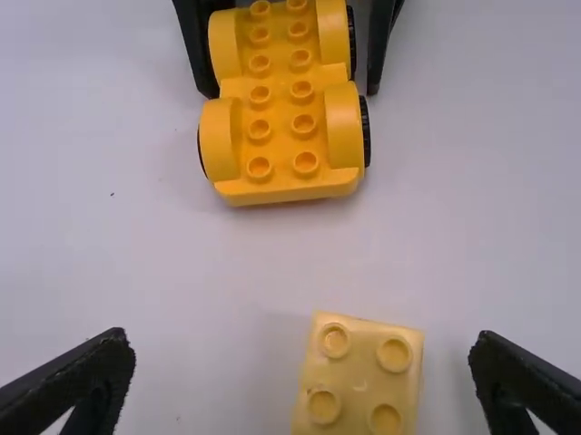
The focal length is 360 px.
Input: Exercise: find the lateral displacement from the fingertips to the yellow block at (361,371). Tell me briefly.
Output: About 1.7 centimeters right, I think.
Input: Need depth of the yellow block at (361,371) from the camera. Tell me briefly.
Output: 9.5 centimeters or so.
